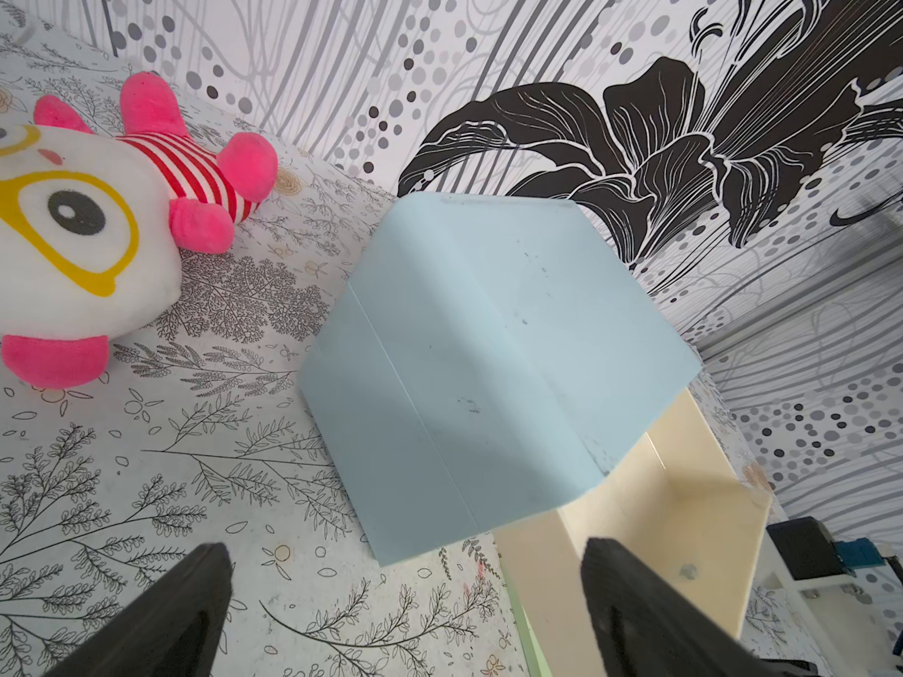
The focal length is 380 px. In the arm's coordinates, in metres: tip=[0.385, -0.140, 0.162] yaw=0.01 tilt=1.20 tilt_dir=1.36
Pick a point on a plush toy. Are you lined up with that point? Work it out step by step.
Plush toy: at (27, 227)
Spot straight below the gripper: (258, 614)
Offset right in the picture ~ -0.146 m
Offset up in the picture ~ 0.123 m
Picture right, in the arm's axes = (cos(yaw), sin(yaw)) = (cos(0.01), sin(0.01)) = (1.000, 0.010)
Picture up, in the arm's axes = (-sin(yaw), cos(yaw)) = (-0.010, 1.000)
Move = offset right * picture right + offset up * picture up = -0.146 * (1.000, 0.010) + 0.123 * (-0.010, 1.000) = (-0.147, 0.122) m
New position = tip + move = (0.385, -0.140) + (-0.147, 0.122) = (0.238, -0.018) m
Length of the move = sqrt((-0.147)**2 + 0.122**2) = 0.191 m
Lined up (within 0.02 m)? 0.191 >= 0.02, so no
